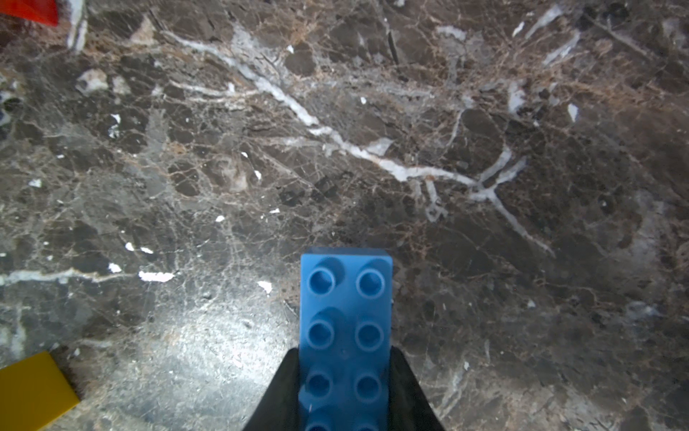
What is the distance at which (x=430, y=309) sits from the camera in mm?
126

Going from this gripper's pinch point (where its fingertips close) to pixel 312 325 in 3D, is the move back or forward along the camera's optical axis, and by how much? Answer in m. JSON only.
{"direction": "back", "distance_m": 0.017}

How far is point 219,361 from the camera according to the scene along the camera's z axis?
0.13m

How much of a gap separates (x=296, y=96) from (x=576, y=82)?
14.8 cm

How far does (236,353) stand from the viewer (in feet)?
0.41

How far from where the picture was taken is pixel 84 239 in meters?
0.13

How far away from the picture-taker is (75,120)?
0.13 metres

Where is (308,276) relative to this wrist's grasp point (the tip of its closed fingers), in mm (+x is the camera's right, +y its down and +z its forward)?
(-11, -34, -16)

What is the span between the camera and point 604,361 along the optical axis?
12.5 centimetres

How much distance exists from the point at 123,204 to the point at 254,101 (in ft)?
0.28

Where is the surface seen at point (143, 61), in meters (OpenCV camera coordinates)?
(-0.106, -0.080, 0.129)

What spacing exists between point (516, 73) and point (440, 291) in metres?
0.12

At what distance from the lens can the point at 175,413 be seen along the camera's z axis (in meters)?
0.13

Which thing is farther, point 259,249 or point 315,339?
point 259,249

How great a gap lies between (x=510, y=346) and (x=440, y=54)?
0.15 m

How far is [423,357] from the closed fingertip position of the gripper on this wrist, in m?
0.06

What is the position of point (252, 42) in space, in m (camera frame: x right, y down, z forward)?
(-0.047, -0.089, 0.129)

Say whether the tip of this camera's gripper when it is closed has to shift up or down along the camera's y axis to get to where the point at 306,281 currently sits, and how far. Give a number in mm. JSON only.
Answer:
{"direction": "up", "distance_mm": 32}

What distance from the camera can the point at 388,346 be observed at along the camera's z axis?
0.08 m

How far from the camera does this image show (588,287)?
12.6 cm

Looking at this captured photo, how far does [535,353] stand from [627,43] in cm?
16.0

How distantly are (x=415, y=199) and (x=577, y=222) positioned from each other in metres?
0.09

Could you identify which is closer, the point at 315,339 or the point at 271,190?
the point at 315,339

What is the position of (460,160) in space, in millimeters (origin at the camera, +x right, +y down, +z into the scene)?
(63, -30, 127)

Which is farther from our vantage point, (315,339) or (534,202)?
(534,202)
